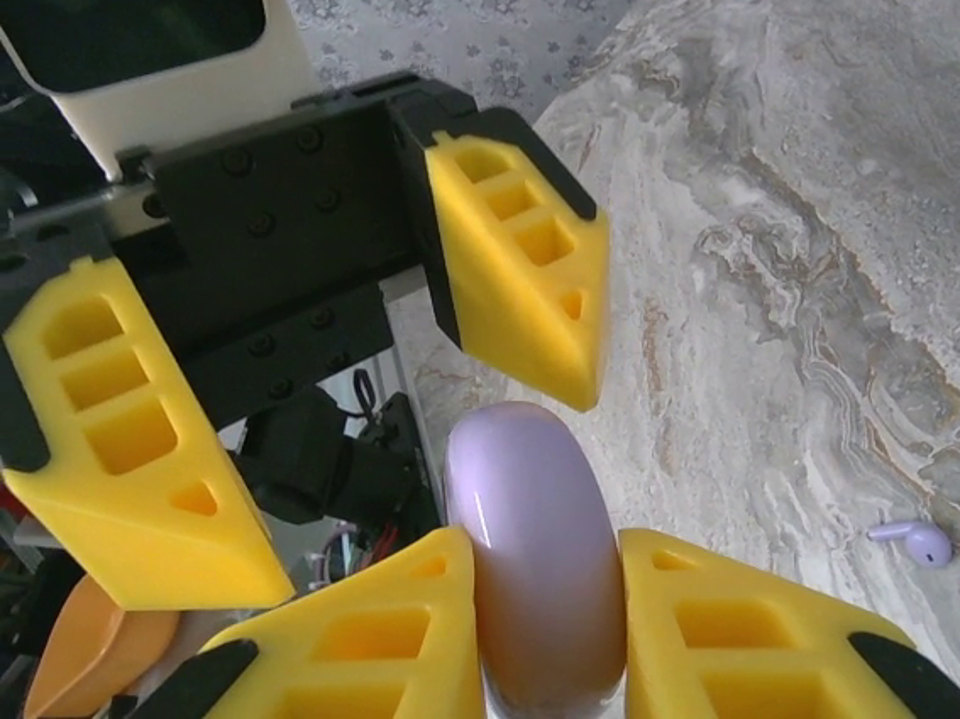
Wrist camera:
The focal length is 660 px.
Operator: Left/right offset of the pale purple earbud near (926, 542) with respect to the end effector? Use mm. Answer in JSON. Use signs: + is left.
Robot: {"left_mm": -151}
Operator: How far ahead of the fingertips is the pale purple earbud near (926, 542), measured along the gripper's pointing direction? Use mm. Answer in JSON.
Robot: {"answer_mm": 126}
